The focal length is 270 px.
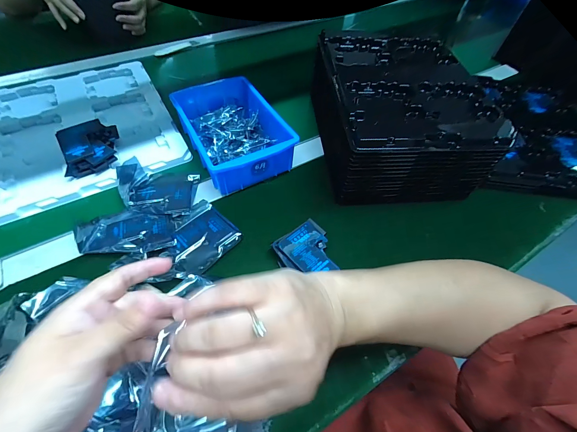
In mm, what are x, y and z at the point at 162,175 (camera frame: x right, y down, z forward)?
(-199, -65, 428)

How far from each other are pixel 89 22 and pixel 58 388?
772mm

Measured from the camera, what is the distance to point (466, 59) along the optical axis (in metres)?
0.805

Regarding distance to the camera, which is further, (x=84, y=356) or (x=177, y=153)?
(x=177, y=153)

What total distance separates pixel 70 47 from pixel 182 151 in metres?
0.487

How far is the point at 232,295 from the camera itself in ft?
0.483

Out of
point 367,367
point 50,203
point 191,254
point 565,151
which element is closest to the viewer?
point 367,367

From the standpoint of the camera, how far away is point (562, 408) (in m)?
0.172

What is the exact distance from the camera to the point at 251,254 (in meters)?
0.350

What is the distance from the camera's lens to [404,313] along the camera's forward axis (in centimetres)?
21.4

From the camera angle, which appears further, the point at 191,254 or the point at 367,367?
the point at 191,254

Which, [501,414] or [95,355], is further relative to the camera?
[501,414]

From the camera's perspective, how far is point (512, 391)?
0.215 metres

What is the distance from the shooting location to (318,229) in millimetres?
346

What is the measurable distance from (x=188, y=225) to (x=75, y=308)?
0.196 meters

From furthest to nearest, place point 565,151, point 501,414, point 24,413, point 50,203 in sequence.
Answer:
1. point 565,151
2. point 50,203
3. point 501,414
4. point 24,413

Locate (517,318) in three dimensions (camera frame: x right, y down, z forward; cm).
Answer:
(18.9, 8.5, 22.3)

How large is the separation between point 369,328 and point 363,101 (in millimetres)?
317

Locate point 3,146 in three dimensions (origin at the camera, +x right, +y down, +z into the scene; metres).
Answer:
(-0.452, -0.110, 0.430)

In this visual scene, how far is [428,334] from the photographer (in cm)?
22.2

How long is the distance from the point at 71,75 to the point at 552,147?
90.7 cm

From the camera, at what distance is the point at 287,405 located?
0.141 meters

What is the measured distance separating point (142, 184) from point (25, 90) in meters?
0.358
